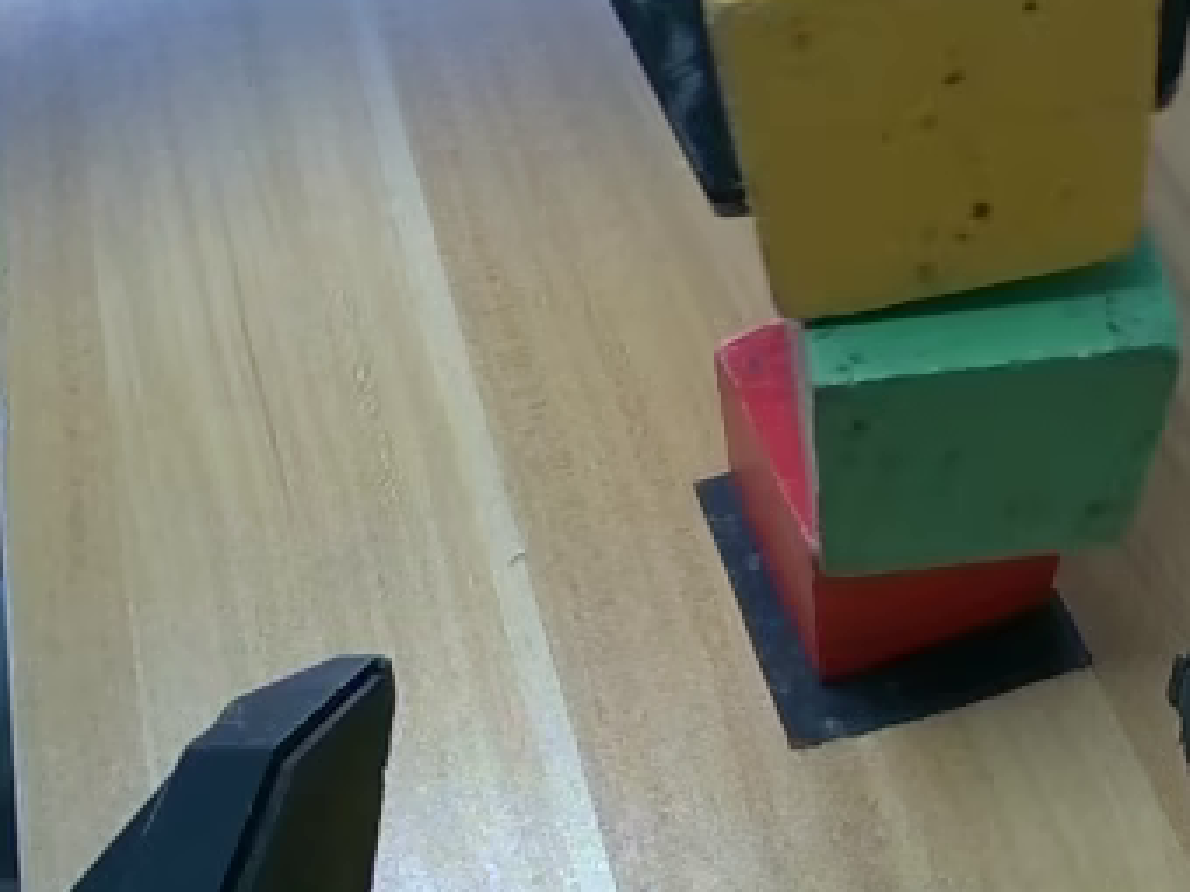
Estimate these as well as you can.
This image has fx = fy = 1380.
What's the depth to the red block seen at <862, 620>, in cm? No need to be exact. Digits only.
20

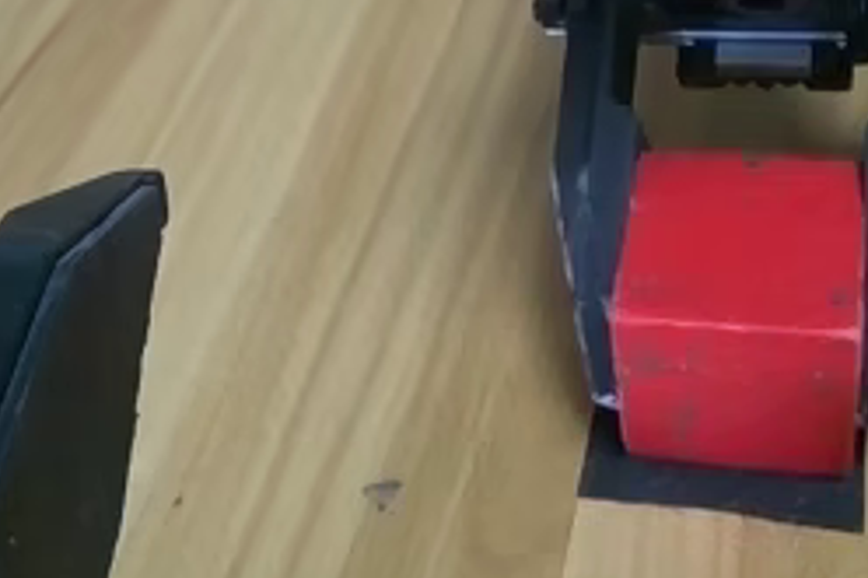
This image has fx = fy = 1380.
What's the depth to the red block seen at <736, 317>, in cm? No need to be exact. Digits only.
21

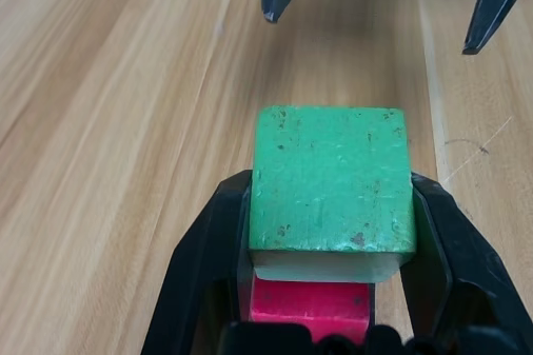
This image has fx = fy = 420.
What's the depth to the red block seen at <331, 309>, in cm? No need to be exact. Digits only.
13

